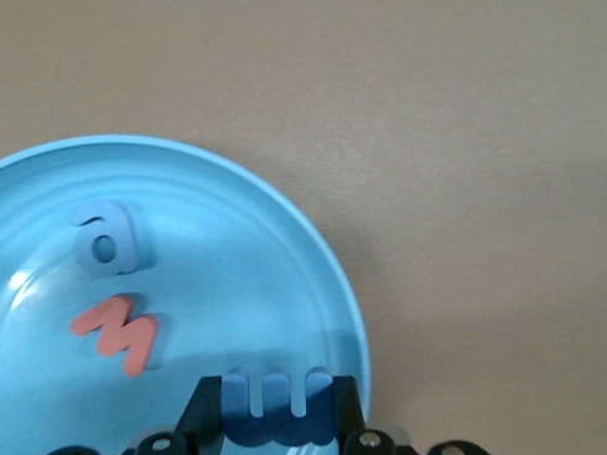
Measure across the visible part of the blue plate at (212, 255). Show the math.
True size ~ 12.4 cm
Edge pixels: (68, 140), (142, 430)
Apparent size = sqrt((142 - 68)**2 + (430 - 140)**2) = 299 px
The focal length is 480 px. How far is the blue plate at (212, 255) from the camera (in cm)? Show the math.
Distance = focal length * true size / apparent size = 480 * 12.4 / 299 = 19.9 cm
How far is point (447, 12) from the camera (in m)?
0.220
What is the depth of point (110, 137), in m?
0.180
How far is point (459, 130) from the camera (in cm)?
22.1
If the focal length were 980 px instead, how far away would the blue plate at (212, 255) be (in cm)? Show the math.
Distance = focal length * true size / apparent size = 980 * 12.4 / 299 = 40.6 cm
